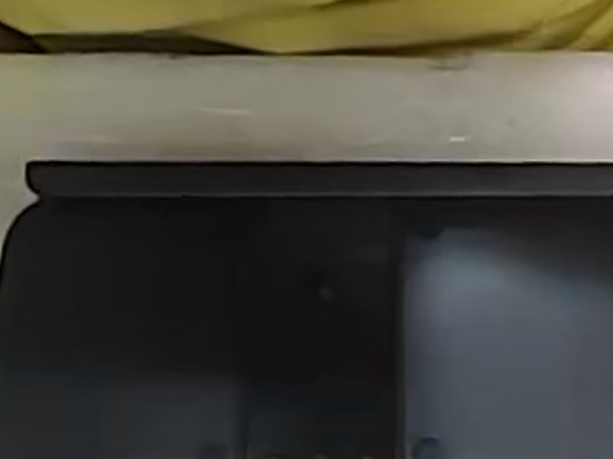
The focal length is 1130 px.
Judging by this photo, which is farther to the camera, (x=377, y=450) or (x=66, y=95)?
(x=66, y=95)

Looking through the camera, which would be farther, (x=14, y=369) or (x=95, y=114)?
(x=95, y=114)

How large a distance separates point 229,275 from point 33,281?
0.159 feet

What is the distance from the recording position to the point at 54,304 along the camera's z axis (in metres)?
0.288

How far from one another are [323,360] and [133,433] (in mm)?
49

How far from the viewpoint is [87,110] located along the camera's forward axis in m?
0.315

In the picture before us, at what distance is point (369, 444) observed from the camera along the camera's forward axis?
0.271 m

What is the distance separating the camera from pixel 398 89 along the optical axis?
313 mm

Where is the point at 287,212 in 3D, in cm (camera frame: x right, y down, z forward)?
(-0.5, -0.5, 29.1)

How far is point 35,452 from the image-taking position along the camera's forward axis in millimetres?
281

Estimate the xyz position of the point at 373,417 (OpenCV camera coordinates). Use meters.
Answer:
(0.016, 0.045, 0.273)

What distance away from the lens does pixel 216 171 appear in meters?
0.292

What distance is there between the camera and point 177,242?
0.290 metres

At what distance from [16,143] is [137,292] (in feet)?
0.193

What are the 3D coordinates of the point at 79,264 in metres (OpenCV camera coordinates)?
(-0.056, 0.008, 0.290)

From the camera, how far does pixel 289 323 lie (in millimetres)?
285

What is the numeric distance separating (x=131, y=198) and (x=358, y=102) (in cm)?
6.8

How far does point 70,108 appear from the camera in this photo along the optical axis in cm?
31.6

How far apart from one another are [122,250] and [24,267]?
0.024m

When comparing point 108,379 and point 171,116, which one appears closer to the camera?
point 108,379

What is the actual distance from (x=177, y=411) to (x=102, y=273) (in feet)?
0.129
